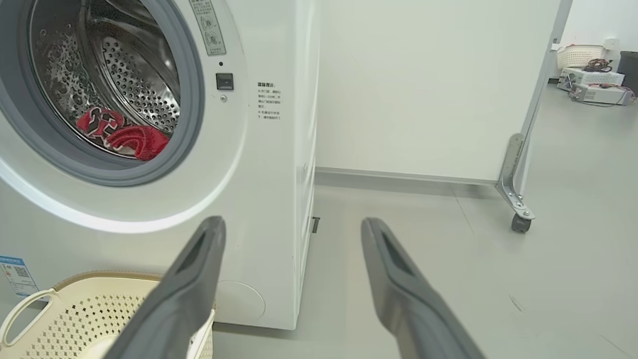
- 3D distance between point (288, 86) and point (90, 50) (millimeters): 545
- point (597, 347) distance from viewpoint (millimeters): 663
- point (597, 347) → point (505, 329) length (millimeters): 159
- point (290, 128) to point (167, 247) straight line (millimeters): 279
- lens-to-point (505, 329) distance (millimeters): 686
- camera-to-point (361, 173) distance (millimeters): 1120
